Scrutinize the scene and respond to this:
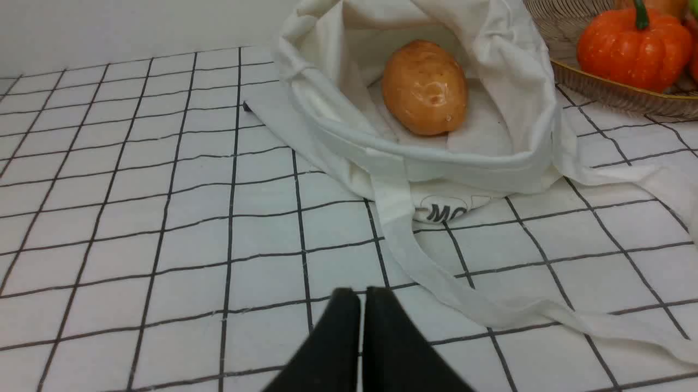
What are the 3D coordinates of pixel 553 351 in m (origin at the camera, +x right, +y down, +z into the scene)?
(0.102, 0.076, 0.250)

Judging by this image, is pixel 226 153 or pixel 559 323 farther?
pixel 226 153

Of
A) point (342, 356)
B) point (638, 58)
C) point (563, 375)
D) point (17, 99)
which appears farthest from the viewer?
point (17, 99)

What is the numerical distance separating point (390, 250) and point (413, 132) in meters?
0.12

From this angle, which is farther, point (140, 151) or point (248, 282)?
point (140, 151)

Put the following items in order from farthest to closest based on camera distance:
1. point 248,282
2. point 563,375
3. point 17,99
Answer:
point 17,99
point 248,282
point 563,375

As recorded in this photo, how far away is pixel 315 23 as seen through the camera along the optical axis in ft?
1.16

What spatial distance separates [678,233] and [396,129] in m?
0.20

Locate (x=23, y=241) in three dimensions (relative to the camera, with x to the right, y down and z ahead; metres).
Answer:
(-0.221, 0.027, 0.333)

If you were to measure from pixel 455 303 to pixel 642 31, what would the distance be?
0.27m

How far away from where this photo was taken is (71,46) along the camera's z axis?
1.668 feet

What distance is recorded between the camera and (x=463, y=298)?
0.884 feet

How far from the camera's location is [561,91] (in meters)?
0.43

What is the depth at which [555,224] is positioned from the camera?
31.5 centimetres

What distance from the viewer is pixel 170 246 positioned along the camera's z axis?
1.054 feet

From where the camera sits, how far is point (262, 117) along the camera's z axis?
16.32 inches

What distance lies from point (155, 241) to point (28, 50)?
32.4 centimetres

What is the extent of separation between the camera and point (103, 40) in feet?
1.67

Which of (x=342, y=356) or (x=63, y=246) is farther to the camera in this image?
(x=63, y=246)

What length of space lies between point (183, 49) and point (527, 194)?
389 millimetres

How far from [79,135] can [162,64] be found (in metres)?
0.13

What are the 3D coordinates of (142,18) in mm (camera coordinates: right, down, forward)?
(-211, -186, 500)

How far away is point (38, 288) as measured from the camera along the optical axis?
0.30 m
